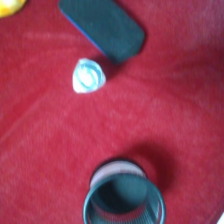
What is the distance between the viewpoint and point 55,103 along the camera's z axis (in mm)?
392

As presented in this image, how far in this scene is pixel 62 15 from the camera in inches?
15.14

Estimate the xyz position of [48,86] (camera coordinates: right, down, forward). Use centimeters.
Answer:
(-8.7, -3.6, 39.0)

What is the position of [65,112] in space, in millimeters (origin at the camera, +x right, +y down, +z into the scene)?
(-65, 0, 394)

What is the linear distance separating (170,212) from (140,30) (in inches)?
10.02

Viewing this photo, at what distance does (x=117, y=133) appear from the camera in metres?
0.399

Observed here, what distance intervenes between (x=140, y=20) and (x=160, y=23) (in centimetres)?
2.7

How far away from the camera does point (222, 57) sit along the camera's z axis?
0.401 meters

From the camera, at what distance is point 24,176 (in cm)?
39.9

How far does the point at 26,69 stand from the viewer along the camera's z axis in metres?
0.387

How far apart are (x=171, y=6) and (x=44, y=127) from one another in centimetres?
23.9

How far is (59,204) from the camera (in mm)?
404

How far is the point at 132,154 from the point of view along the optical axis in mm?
402

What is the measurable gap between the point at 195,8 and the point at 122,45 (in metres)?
0.118

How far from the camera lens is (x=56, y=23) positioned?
15.14 inches

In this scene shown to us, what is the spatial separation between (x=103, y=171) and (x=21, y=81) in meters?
0.165

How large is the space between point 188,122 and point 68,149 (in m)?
0.172

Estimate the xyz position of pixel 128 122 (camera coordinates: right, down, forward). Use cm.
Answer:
(2.4, 1.4, 39.9)
